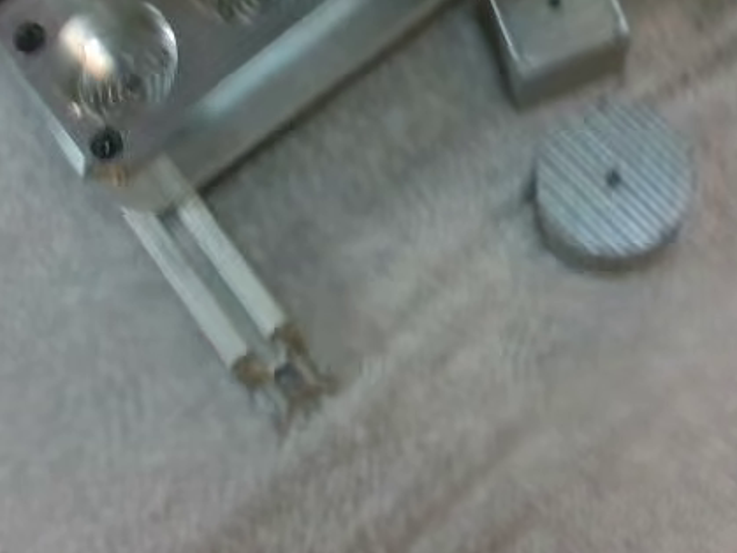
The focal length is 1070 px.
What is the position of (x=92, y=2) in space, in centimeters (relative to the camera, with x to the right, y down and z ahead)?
(-8.8, -8.7, 35.6)

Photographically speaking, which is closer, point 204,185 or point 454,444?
point 454,444

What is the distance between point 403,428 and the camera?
1.188ft

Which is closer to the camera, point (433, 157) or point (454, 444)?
point (454, 444)

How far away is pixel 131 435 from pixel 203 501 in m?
0.04

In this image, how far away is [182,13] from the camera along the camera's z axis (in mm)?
351

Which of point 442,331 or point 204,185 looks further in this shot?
point 204,185

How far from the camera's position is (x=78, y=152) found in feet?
1.14

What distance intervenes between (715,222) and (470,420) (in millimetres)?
107

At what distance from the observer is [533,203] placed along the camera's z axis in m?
0.38

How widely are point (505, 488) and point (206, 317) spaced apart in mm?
115

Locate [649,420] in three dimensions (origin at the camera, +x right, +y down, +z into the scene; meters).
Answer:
(0.093, 0.047, 0.350)

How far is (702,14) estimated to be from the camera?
38.3 cm

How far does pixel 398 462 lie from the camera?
1.179 feet

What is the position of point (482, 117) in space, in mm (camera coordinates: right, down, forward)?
(41, -57, 386)

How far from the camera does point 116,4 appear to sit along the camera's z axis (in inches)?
13.96

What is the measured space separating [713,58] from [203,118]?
17.7 centimetres

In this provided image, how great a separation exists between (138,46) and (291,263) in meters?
0.09

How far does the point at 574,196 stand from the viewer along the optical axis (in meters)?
0.35

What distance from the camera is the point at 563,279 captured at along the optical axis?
0.37 m

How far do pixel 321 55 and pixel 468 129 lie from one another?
0.06 meters
